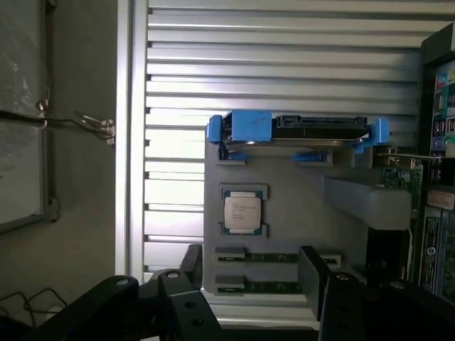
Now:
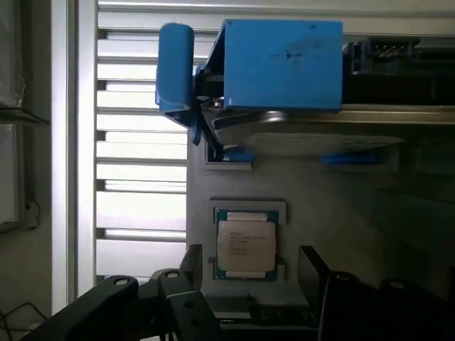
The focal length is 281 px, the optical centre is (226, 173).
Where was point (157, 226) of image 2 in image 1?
[184, 202]
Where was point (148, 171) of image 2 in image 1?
[179, 166]
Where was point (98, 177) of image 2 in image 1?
[146, 170]
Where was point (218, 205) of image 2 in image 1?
[225, 187]
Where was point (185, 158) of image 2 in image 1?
[203, 157]
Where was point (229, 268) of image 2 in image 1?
[232, 227]
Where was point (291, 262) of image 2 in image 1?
[271, 224]
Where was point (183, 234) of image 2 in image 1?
[202, 207]
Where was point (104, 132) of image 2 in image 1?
[149, 140]
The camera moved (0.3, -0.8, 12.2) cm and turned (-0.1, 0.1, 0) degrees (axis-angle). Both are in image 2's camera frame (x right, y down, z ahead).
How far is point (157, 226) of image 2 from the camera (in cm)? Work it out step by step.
Match in image 1: (184, 202)
Lens distortion: small
Without the rotation = (184, 202) rotated by (0.1, -0.1, 0) degrees = (184, 202)
Shift in x = 184 − 157 = 27 px
Pixels from centre = 184 − 226 = -42 px
Depth = (focal length × move right − pixels from centre × move ahead) ÷ shift = (281 × 0.3 − (-42) × 12.2) ÷ 27 = (84.3 − (-512.4)) ÷ 27 = 596.7 ÷ 27 = 22.1 cm
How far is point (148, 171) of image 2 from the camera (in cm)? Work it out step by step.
Match in image 1: (179, 166)
Lens distortion: small
Without the rotation = (179, 166) rotated by (0.1, -0.1, 0) degrees = (178, 166)
Shift in x = 178 − 148 = 30 px
Pixels from centre = 178 − 226 = -48 px
Depth = (focal length × move right − pixels from centre × move ahead) ÷ shift = (281 × 0.3 − (-48) × 12.2) ÷ 30 = (84.3 − (-585.6)) ÷ 30 = 669.9 ÷ 30 = 22.3 cm
